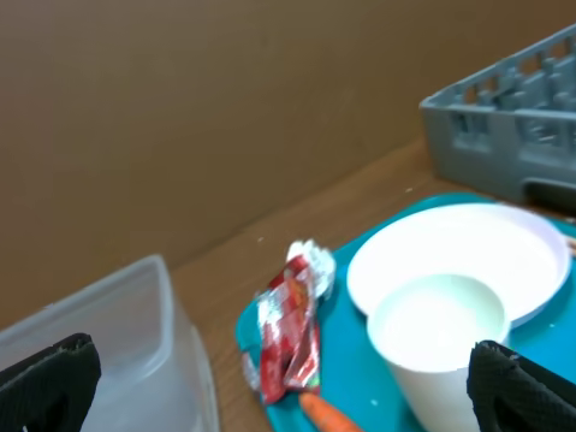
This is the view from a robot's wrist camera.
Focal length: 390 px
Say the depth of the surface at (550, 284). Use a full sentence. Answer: The distance between the camera and the surface at (550, 284) comes out to 306 mm.
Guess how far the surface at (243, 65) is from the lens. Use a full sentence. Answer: The range from the camera to the surface at (243, 65) is 585 mm.
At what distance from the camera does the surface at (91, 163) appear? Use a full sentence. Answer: The depth of the surface at (91, 163) is 556 mm.
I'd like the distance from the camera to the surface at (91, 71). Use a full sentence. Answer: The distance from the camera to the surface at (91, 71) is 523 mm.
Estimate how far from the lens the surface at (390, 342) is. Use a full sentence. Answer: The distance between the lens and the surface at (390, 342) is 235 mm.
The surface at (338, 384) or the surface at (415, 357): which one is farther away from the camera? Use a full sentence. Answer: Between the surface at (415, 357) and the surface at (338, 384), the one that lies farther from the camera is the surface at (338, 384).
